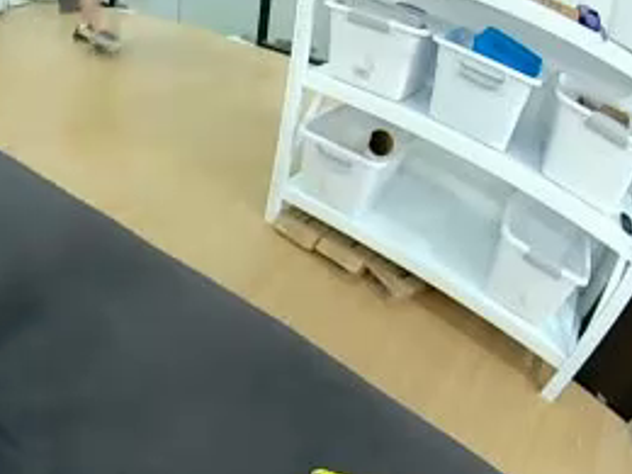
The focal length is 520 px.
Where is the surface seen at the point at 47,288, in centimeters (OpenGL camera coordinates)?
(-22.0, -4.0, -38.1)

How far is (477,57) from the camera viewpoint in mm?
1191

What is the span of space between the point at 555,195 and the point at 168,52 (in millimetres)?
2449

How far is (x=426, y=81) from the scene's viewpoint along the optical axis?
144.2 cm

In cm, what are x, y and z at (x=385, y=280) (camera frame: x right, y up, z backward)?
(21.7, -12.8, -158.0)

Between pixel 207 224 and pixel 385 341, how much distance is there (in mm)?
686

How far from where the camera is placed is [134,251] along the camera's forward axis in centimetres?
44.0

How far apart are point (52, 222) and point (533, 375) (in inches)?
57.91

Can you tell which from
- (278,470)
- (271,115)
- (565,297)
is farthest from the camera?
(271,115)

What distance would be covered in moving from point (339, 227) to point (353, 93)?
420 mm

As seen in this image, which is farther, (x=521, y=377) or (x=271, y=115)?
(x=271, y=115)

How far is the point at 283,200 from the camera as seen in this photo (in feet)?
5.703

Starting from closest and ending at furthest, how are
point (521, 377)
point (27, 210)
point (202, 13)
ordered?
1. point (27, 210)
2. point (521, 377)
3. point (202, 13)

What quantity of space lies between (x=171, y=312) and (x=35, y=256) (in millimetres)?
140

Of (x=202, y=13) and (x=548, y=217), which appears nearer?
(x=548, y=217)

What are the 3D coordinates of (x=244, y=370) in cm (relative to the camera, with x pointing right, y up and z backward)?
(-5.1, -9.8, -36.7)

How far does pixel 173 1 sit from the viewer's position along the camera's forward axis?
341.4 centimetres

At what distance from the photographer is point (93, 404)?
0.309 m

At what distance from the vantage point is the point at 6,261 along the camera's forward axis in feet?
1.286

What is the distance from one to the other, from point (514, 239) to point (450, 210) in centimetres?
43.0

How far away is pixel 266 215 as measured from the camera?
1.760m

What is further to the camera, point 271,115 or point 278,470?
point 271,115

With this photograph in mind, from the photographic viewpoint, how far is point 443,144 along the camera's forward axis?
132.3 centimetres
